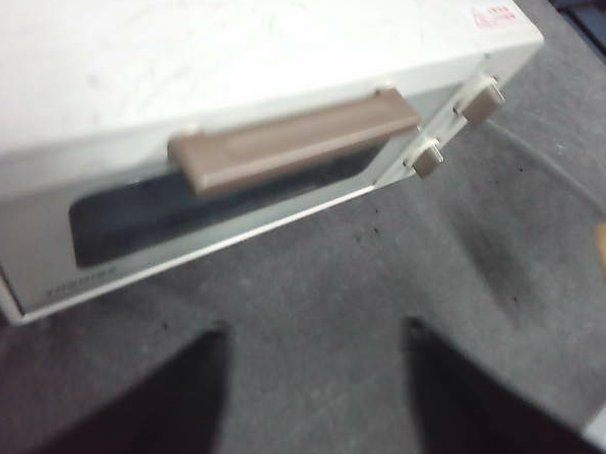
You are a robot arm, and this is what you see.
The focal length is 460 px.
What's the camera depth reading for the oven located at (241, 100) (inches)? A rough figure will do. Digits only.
8
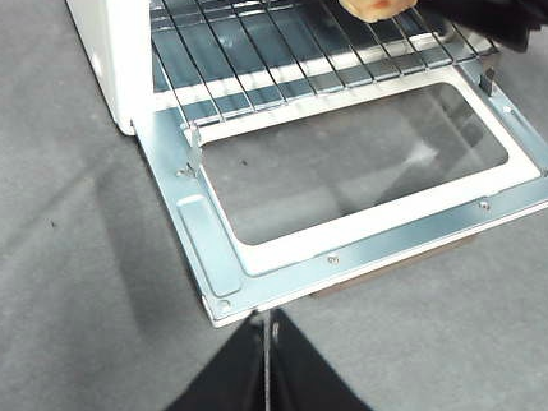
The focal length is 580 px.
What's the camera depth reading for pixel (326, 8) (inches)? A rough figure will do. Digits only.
20
